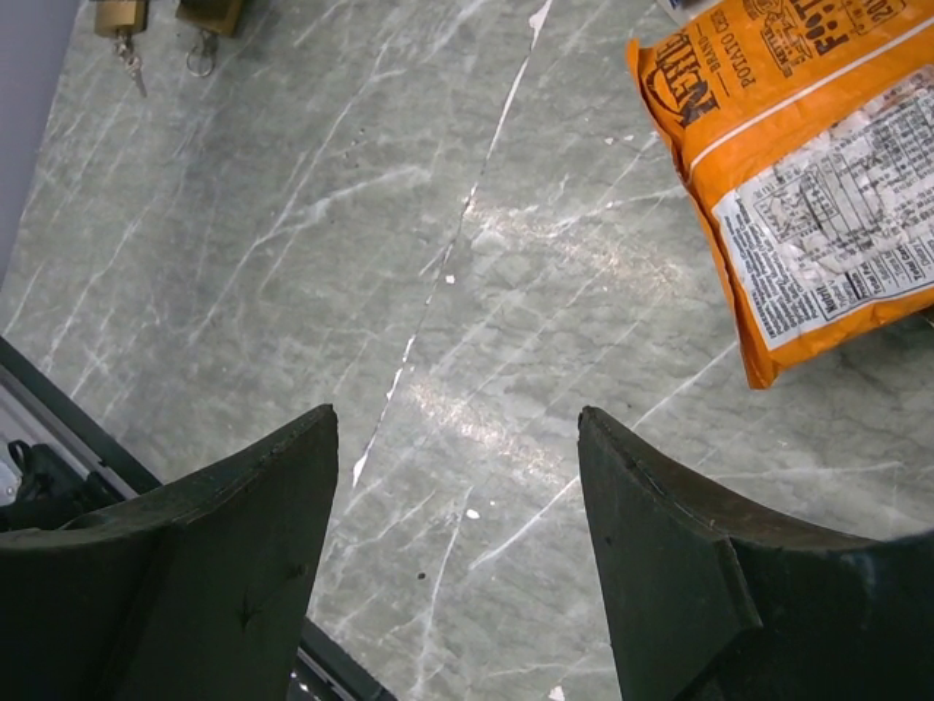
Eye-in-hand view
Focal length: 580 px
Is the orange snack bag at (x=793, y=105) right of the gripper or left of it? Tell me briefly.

I'm going with right.

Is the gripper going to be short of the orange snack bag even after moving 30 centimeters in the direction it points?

nope

